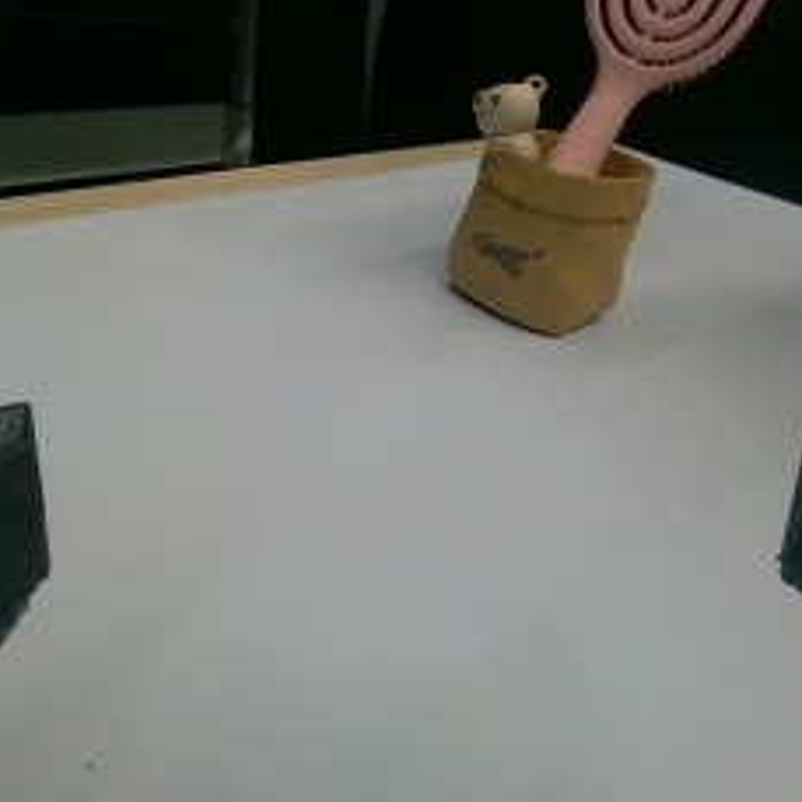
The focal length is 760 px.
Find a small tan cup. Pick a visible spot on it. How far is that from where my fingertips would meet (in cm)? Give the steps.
Where the fingertips would meet: at (411, 432), depth ≈ 11.4 cm
Small tan cup: at (544, 232), depth ≈ 33.6 cm
Ahead = object depth - fingertip depth = 33.6 - 11.4 = 22.2 cm
Right of the fingertips ≈ 7.8 cm
Down from the fingertips ≈ -7.3 cm
Distance = √(ahead² + right² + down²) = √(22.2² + 7.8² + (-7.3)²) = 24.6 cm
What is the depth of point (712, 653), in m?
0.21
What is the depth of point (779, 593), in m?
0.23
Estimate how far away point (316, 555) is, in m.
0.22
